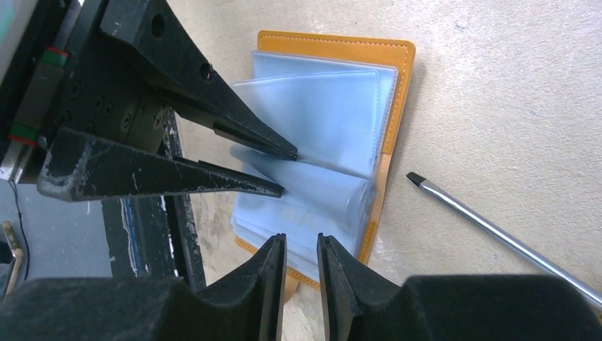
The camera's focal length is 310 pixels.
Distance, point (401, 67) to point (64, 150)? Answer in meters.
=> Best guess: 0.148 m.
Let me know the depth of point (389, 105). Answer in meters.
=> Close to 0.164 m.
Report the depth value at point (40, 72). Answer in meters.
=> Depth: 0.092 m.
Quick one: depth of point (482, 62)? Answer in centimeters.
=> Maybe 15.3 cm.
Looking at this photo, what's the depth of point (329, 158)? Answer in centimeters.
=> 18.7 cm, roughly.
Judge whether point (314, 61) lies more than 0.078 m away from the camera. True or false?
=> True.
